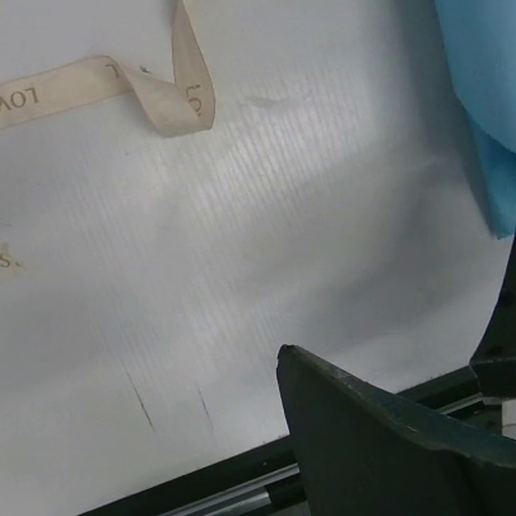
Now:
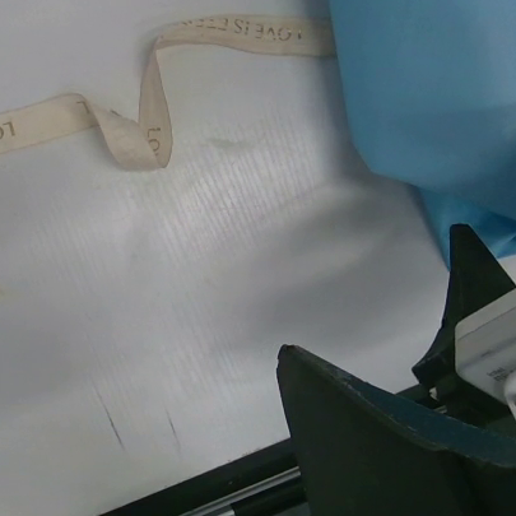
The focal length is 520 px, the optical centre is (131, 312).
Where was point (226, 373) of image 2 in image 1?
[262, 352]
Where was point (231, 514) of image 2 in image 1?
[265, 496]
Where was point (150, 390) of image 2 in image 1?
[182, 369]
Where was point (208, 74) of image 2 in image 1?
[248, 23]
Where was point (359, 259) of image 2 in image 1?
[412, 229]
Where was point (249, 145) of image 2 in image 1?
[292, 104]
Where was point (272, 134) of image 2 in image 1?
[318, 90]
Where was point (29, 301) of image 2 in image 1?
[54, 276]
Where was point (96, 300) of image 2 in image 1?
[124, 275]
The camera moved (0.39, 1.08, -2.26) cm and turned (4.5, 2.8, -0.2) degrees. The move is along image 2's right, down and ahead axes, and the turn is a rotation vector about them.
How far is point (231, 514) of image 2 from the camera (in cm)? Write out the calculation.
Match in image 1: (265, 496)
Lens distortion: small
Corrected for the turn = (265, 496) rotated by (-4.5, -2.8, 0.2) degrees = (241, 541)
Shift in y = 541 - 514 = 27 px
Pixels from centre = 541 - 312 = 229 px
Depth = (focal length * move down - pixels from centre * move ahead) / shift = (520 * 1.08 - 229 * (-2.26)) / 27 = (561.6 - (-517.54)) / 27 = 1079.14 / 27 = 40.0 cm
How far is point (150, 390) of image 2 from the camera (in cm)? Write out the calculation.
Match in image 1: (182, 369)
Lens distortion: small
Corrected for the turn = (182, 369) rotated by (-4.5, -2.8, 0.2) degrees = (157, 411)
Shift in y = 411 - 390 = 21 px
Pixels from centre = 411 - 312 = 99 px
Depth = (focal length * move down - pixels from centre * move ahead) / shift = (520 * 1.08 - 99 * (-2.26)) / 21 = (561.6 - (-223.74)) / 21 = 785.34 / 21 = 37.4 cm
